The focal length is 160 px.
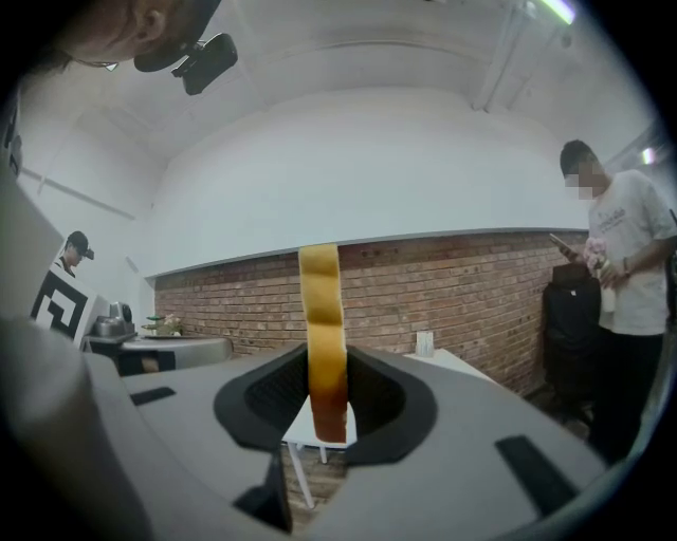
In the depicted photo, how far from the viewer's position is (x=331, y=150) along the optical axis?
0.920 m

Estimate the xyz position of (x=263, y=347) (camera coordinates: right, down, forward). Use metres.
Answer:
(-0.465, 0.510, 0.938)

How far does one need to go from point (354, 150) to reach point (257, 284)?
3.611 ft

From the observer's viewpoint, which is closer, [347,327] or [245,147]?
[347,327]

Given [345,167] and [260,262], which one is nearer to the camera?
[345,167]

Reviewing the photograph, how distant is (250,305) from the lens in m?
0.998

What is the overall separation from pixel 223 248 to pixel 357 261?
862 millimetres

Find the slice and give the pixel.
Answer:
[323, 318]

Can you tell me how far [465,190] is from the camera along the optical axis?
767mm

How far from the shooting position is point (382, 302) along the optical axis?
880 mm

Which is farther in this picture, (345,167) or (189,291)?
(189,291)

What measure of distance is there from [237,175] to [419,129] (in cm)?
138.9

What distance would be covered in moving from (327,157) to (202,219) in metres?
1.004

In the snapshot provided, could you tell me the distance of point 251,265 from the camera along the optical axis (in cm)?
104.0

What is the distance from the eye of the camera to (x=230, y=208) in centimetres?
94.0

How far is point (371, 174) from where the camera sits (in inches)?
33.96

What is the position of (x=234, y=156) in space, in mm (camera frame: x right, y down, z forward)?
(-793, -887, 984)

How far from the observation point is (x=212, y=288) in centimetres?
107.1
